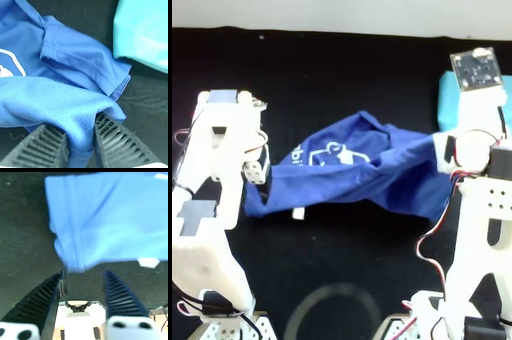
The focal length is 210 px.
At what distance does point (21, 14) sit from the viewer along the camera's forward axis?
0.270 metres

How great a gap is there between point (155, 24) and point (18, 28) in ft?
0.596

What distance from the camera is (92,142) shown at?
0.373 feet

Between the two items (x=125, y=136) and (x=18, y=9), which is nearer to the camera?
(x=125, y=136)

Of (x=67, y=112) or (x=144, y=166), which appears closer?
(x=144, y=166)

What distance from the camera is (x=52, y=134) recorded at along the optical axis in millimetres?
102

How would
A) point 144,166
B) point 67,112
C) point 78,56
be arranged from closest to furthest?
point 144,166 → point 67,112 → point 78,56

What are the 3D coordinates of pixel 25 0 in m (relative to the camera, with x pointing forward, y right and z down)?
(0.270, -0.076, -0.109)

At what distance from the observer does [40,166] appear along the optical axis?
0.281 ft

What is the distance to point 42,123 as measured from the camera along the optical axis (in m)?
0.112

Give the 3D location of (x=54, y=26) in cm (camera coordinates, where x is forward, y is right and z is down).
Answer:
(27.0, -3.9, -7.6)

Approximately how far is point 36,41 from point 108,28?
4.07 inches

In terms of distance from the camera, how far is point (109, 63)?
26.1 centimetres

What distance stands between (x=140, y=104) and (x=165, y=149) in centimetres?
7.0

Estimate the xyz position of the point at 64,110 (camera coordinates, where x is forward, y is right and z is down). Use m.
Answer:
(0.112, -0.011, 0.014)

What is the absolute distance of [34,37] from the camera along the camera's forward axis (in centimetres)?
26.8

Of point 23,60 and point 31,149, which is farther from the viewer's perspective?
point 23,60

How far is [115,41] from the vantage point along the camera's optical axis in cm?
27.3

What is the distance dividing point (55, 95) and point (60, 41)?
0.150m

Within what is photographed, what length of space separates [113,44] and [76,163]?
190mm

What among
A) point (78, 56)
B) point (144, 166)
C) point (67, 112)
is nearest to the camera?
point (144, 166)

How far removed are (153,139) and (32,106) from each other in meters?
0.220

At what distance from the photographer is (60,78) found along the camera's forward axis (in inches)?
10.71
